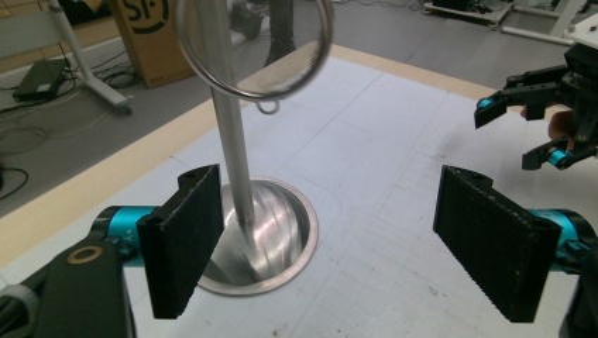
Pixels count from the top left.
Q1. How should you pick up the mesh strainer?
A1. Grip it firmly by its long handle and lift it gently so the mesh isn't bent.

Q2. Find the distance between the pole near [233, 154] and the camera. Give it in millimeters.
A2. ~243 millimetres

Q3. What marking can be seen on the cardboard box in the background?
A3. It has dark printed letters that include 'SF'.

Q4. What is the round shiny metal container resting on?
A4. The white-covered table

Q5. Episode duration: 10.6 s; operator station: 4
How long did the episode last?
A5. The episode lasted 10.6 seconds.

